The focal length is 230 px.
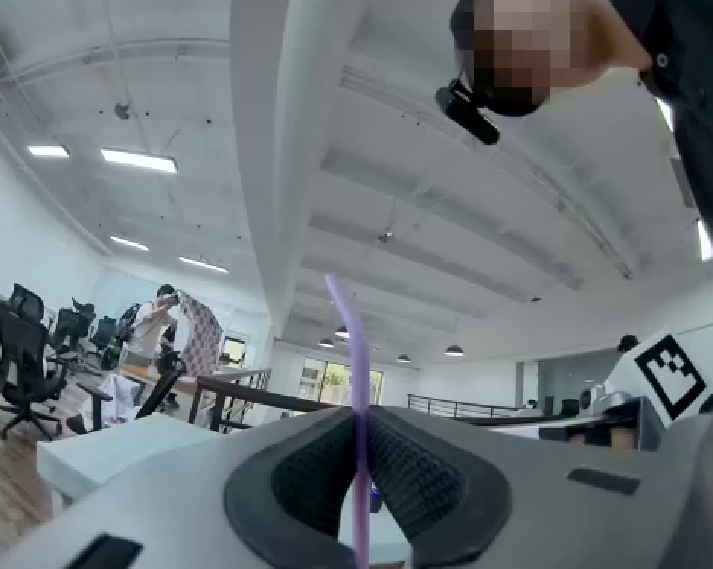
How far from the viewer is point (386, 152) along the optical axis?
8.515ft

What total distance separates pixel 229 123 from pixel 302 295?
5290 mm

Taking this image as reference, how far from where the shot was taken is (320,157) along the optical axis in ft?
8.825

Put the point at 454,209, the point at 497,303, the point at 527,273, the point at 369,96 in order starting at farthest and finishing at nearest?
the point at 497,303 > the point at 527,273 > the point at 454,209 > the point at 369,96

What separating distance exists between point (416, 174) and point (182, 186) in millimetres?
4073

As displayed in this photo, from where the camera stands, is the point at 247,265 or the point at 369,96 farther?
the point at 247,265

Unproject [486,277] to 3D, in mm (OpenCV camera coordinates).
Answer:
(3032, -190, 4914)

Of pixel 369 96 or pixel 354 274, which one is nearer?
pixel 369 96

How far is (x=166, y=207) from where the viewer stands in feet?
13.518

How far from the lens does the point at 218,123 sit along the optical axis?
2395mm

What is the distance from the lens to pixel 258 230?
1786 millimetres

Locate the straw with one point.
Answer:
(357, 373)

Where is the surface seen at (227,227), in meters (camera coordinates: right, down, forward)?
(-2.844, -1.294, 4.677)

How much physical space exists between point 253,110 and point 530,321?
669.6cm

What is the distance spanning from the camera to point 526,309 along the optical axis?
17.110 ft

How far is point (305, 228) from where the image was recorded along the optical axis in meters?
4.297

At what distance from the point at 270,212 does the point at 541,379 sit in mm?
7363

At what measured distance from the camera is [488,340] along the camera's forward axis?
595.2cm
